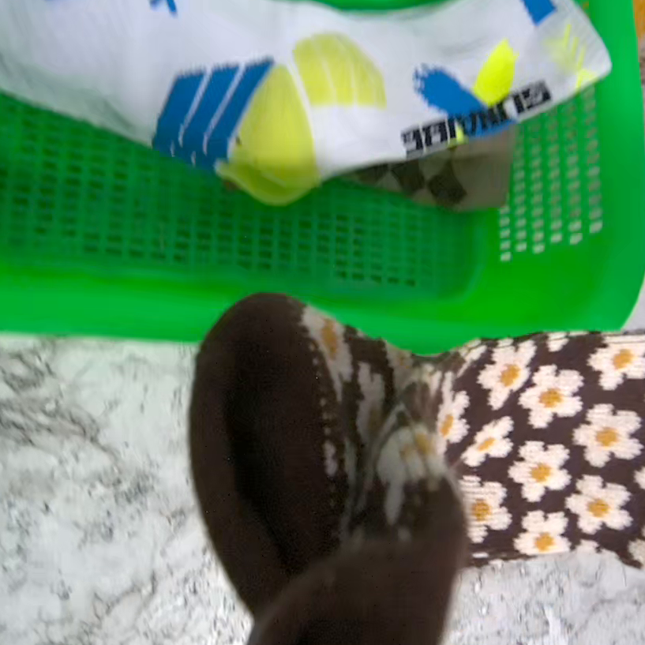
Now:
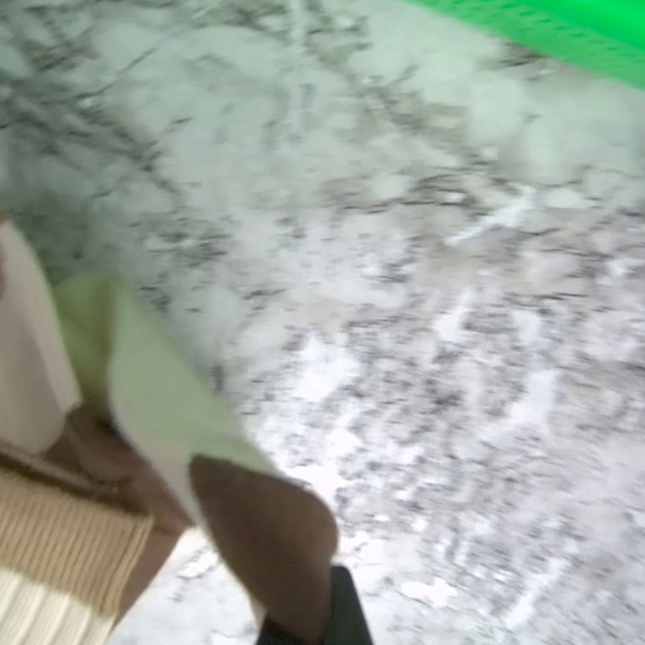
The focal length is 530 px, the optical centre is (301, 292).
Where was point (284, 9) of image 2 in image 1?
hidden
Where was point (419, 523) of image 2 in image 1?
out of view
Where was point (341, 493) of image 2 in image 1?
out of view
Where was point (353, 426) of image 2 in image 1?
hidden
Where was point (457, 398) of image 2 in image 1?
hidden
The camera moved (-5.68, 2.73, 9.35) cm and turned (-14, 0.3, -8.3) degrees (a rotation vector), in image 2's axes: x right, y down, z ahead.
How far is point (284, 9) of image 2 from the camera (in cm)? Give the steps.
Same point in image 1: hidden, so can't triangulate
Estimated depth ≈ 18.5 cm
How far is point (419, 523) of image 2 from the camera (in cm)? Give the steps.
Same point in image 1: out of view, so can't triangulate
Estimated depth ≈ 22.9 cm
